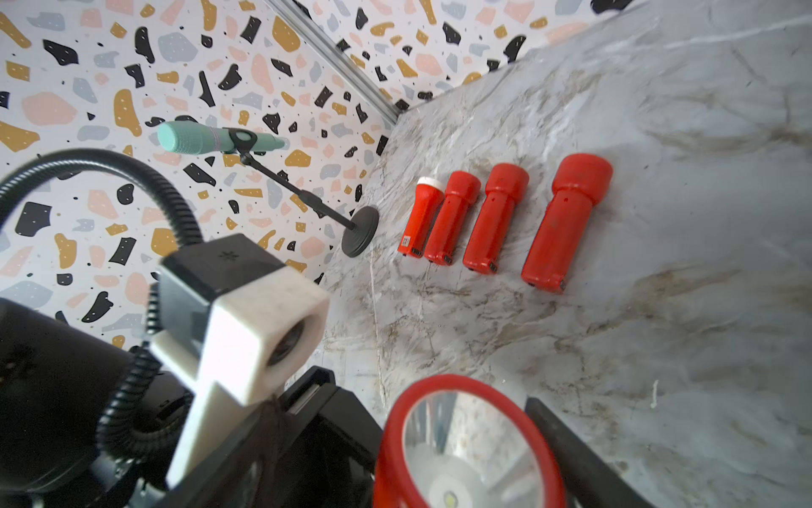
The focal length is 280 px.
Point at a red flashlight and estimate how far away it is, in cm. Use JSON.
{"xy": [582, 178], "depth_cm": 25.6}
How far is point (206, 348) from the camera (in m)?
0.085
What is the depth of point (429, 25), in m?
0.531
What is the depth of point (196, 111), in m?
0.590
